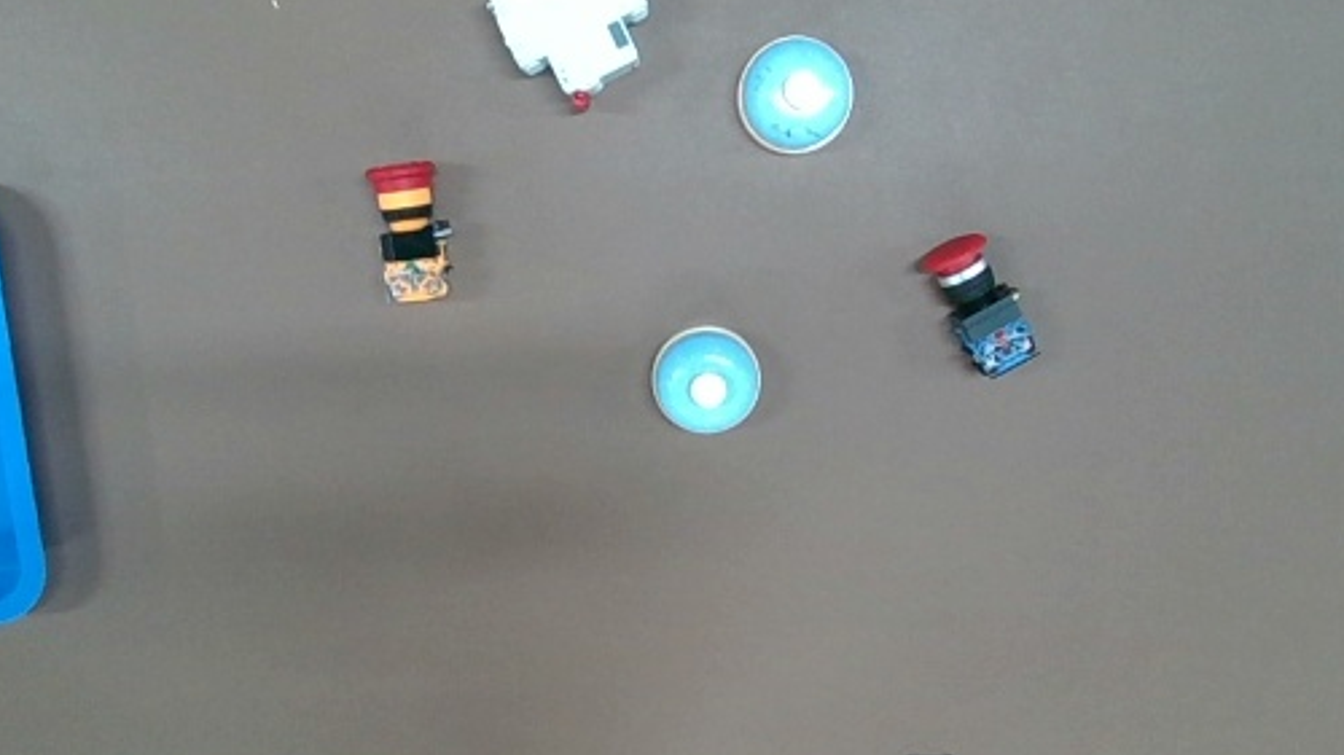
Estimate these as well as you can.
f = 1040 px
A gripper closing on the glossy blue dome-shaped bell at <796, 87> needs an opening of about 6.1 centimetres.
